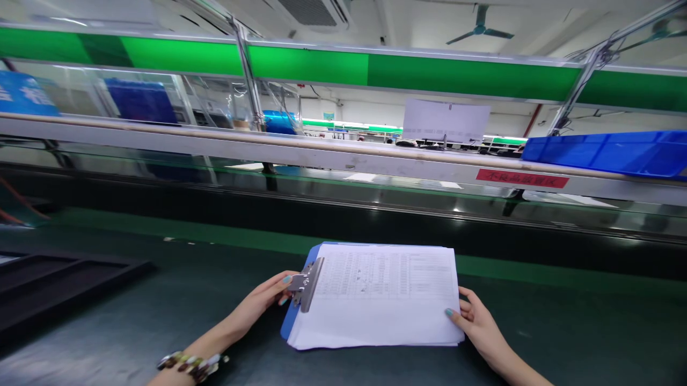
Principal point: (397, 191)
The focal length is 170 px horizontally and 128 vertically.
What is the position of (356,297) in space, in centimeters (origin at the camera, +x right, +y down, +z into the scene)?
(-8.2, 28.0, 33.5)

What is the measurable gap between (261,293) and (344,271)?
0.14 metres

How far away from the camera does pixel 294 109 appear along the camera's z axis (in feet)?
9.08

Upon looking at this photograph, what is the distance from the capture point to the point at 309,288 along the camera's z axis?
33.5cm

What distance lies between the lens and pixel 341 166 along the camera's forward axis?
1.149 ft

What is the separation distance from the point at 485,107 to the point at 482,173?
90.9cm

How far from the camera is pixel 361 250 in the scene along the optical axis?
0.39 meters

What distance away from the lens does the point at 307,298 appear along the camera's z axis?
12.87 inches

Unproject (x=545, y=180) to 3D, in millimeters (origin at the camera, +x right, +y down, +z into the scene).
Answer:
(298, -31, 335)

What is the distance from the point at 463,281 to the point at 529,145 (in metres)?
0.62

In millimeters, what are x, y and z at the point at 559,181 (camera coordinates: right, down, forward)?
(324, -26, 334)

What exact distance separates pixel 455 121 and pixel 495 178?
76.4 cm

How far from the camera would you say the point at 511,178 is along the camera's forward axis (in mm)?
337

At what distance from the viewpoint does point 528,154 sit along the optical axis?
0.58m

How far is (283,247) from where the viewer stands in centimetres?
57.1

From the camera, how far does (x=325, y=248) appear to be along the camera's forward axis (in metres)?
0.39
